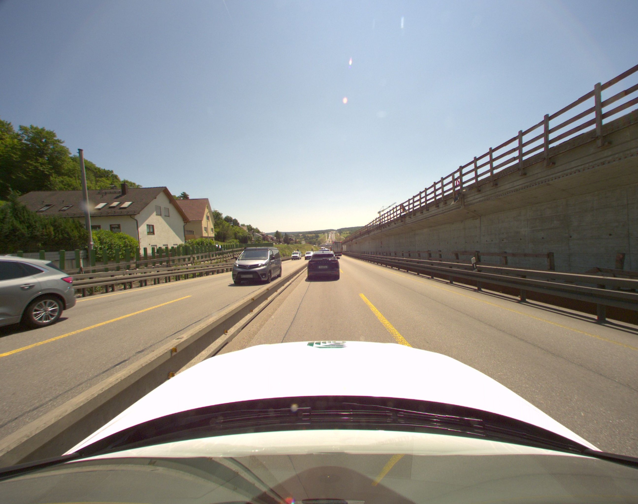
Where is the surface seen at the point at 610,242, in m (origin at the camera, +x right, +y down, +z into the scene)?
(9.35, -0.27, 7.78)

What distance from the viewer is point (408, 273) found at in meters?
15.4

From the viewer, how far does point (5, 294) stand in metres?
4.71

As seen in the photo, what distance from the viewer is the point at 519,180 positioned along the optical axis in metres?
9.91

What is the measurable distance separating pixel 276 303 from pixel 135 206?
107 feet

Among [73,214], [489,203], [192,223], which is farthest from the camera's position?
[192,223]

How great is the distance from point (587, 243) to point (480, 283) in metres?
3.59

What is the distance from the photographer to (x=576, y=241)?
8.81m

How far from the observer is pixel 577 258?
8.82m

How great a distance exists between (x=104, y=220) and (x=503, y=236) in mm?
39546

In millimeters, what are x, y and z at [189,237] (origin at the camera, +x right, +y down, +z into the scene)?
(-23916, -2263, 42625)

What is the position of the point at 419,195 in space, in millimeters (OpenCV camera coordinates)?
(8092, -4638, 20221)

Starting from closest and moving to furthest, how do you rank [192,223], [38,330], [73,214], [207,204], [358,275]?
[38,330] < [358,275] < [73,214] < [192,223] < [207,204]

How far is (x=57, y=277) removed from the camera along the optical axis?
5723mm

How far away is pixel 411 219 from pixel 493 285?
1341cm

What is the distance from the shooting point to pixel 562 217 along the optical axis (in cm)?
929

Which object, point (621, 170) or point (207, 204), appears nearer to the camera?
point (621, 170)

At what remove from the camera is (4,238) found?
13816 millimetres

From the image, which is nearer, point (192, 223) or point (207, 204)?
point (192, 223)

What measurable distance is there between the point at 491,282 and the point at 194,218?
54.7 meters

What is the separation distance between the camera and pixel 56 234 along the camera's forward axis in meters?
16.7

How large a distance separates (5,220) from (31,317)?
15170 mm

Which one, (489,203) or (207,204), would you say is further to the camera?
(207,204)
